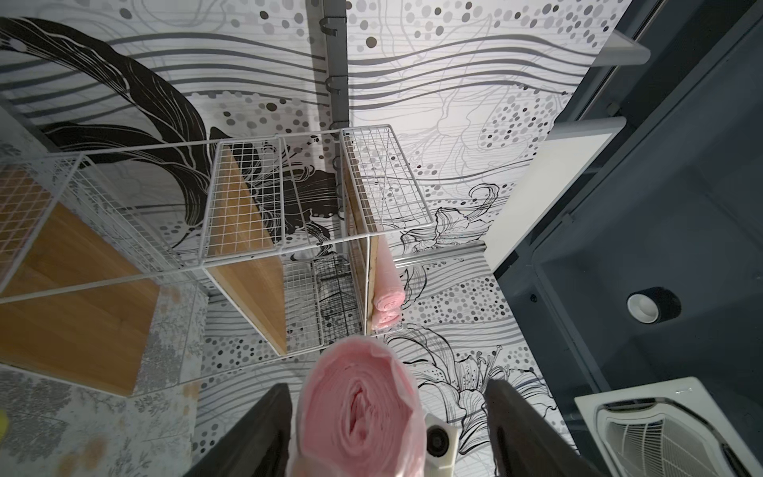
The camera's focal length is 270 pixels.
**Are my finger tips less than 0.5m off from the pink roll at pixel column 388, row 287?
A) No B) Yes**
B)

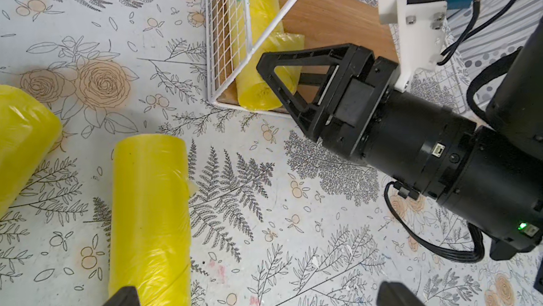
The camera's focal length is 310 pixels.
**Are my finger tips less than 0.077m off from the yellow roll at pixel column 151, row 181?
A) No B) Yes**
A)

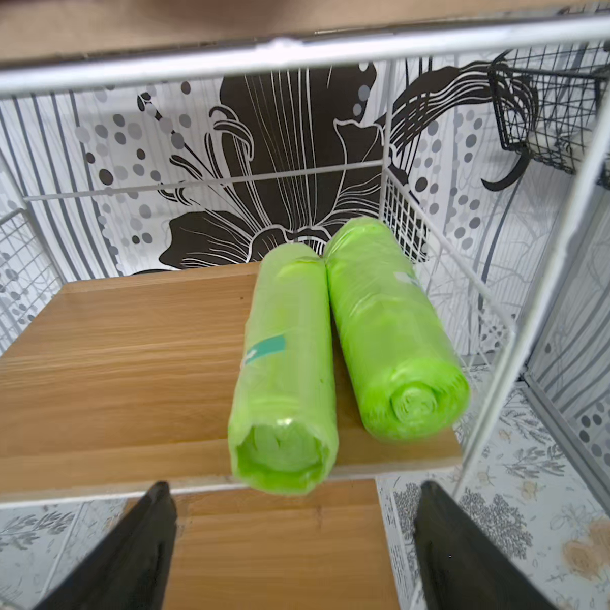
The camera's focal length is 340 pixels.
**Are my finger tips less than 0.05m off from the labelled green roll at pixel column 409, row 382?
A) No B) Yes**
A)

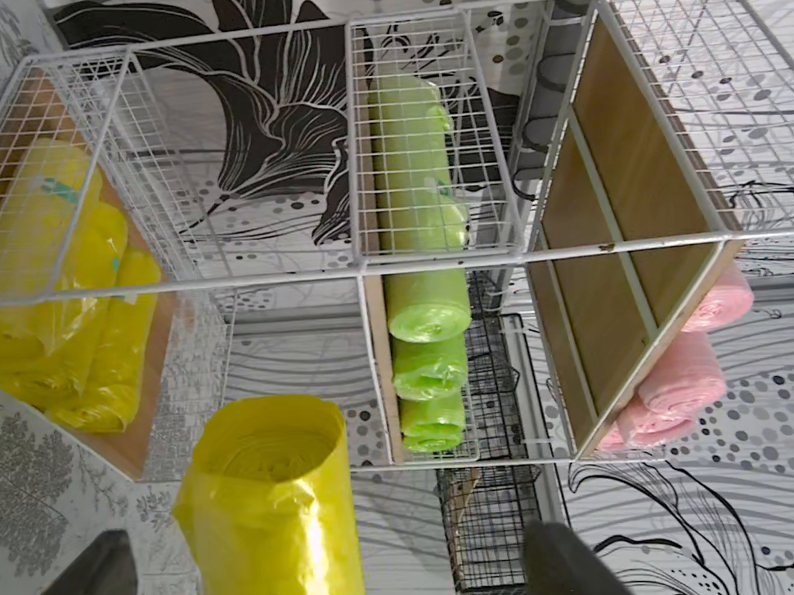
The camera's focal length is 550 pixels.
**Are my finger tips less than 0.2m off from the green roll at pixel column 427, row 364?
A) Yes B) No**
B)

